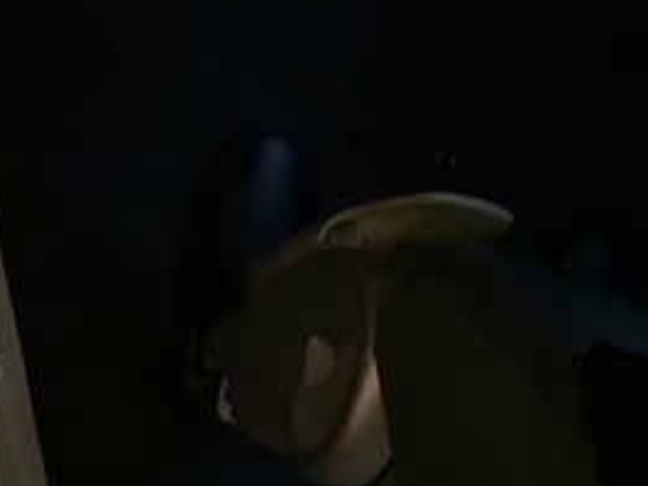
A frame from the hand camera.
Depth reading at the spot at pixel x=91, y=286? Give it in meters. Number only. 0.587
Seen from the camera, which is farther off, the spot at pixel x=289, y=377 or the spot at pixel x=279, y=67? spot at pixel x=279, y=67
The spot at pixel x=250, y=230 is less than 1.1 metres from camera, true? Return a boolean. true
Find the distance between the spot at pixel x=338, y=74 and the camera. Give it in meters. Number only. 0.616
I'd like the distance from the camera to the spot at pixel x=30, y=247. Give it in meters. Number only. 0.576
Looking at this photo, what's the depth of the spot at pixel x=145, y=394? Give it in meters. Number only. 0.608
